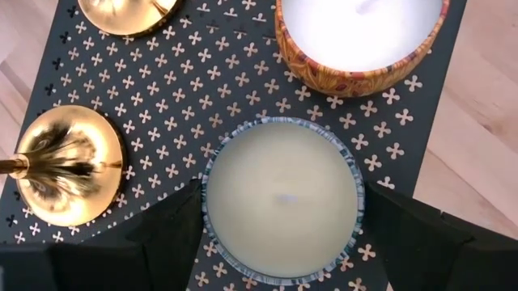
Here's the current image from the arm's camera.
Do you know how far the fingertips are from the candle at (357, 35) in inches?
2.6
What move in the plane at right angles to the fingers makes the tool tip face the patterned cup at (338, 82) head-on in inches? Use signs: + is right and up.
[0.7, 1.8]
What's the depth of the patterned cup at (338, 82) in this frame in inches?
3.8
